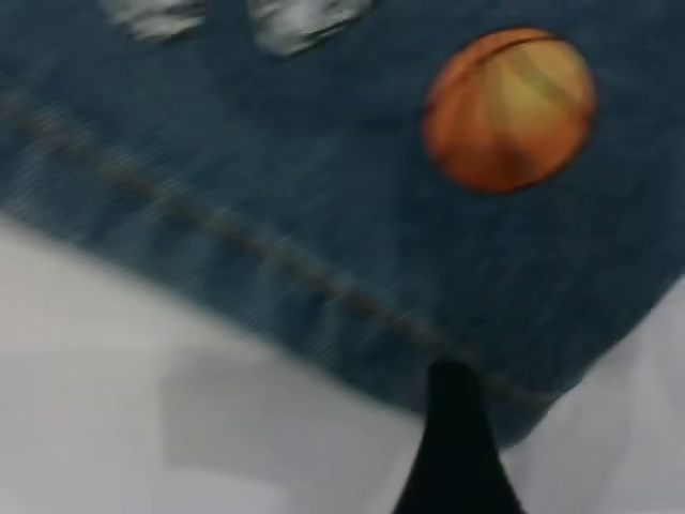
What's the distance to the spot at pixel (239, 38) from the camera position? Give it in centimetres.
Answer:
11.4 centimetres
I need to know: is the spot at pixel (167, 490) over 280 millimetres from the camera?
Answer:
no
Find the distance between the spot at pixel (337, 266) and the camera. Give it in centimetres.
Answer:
12.7 centimetres
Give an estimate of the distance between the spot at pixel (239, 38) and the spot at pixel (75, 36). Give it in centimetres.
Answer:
2.8 centimetres
